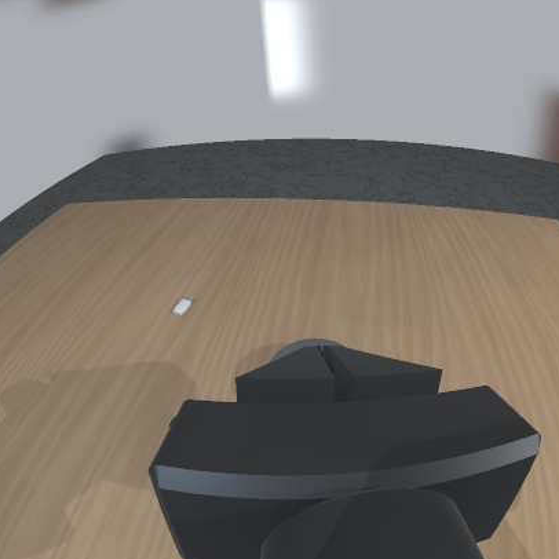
Looking down the gripper's axis, the fingertips are behind the plug by 136 mm.
The three-part move needed to put the fingertips on the point at (342, 278) is 38 mm right, 6 mm up and 167 mm forward.
From the hand's current position, the plug is to the left.
The camera is separated from the point at (496, 306) by 256 mm.
In camera coordinates, the point at (46, 276) has a depth of 357 mm.
With respect to the fingers, the point at (46, 276) is located on the left.
Measured left/right from the fingertips, the point at (496, 306) sits 183 mm right.
